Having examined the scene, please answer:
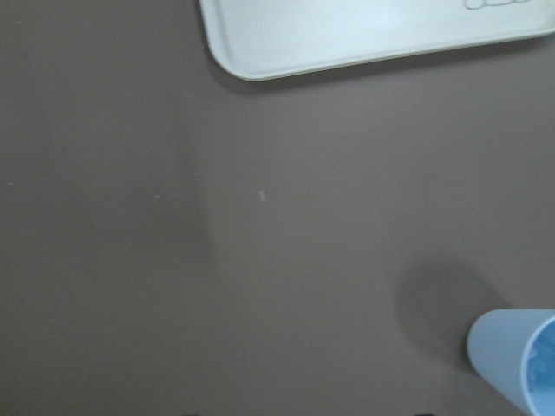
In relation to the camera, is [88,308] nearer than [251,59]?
Yes

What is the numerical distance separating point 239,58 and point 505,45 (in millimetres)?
223

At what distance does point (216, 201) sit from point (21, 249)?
152 mm

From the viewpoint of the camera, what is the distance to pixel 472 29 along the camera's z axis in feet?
1.101

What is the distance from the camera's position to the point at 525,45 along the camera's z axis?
0.339 meters

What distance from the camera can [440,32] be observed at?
33.4 centimetres

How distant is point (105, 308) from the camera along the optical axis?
30.4 cm

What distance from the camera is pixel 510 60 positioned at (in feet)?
1.105

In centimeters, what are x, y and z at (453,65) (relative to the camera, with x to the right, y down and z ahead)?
(14.5, -12.1, 33.5)

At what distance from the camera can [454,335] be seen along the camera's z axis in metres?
0.310

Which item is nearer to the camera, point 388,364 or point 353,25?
point 388,364

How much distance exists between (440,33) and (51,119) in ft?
1.061

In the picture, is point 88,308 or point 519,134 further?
point 519,134

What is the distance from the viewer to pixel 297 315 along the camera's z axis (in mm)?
308

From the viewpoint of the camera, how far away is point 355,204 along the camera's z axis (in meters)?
0.319

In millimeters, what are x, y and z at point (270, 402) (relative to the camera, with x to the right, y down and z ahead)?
(-6, 143, 300)

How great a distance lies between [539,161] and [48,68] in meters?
0.404

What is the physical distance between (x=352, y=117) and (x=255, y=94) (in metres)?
0.081

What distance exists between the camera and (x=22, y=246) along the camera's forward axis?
0.307 meters

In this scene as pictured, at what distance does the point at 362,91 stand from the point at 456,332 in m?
0.204

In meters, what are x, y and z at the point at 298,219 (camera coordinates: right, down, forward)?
(0.016, 0.007, 0.316)
